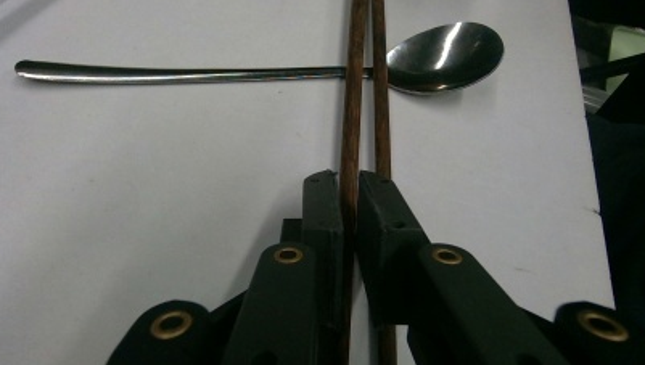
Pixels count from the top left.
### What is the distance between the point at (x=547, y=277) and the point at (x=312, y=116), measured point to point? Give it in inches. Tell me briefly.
Approximately 3.9 in.

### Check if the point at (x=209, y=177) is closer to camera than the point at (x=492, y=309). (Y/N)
N

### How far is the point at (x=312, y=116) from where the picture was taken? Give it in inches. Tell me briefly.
About 5.4 in.

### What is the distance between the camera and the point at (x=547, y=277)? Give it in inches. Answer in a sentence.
It's roughly 4.6 in from the lens.

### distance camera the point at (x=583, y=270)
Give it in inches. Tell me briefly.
4.8 in from the camera.

